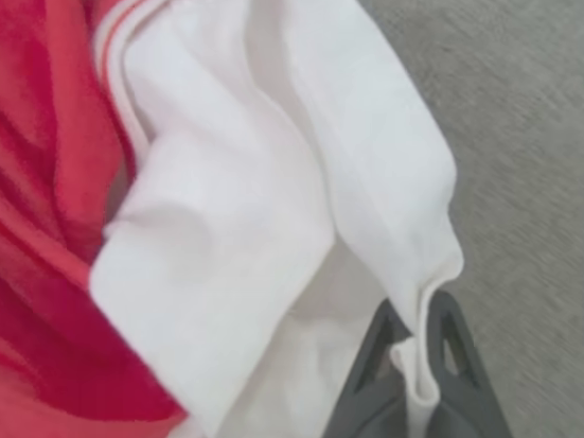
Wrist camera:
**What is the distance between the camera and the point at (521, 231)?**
15.2cm

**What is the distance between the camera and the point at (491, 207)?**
15.4cm

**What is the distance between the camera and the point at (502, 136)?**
15.5cm

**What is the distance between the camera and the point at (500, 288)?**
15.1cm

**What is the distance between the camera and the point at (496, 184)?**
15.4cm

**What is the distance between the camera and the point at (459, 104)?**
15.8cm

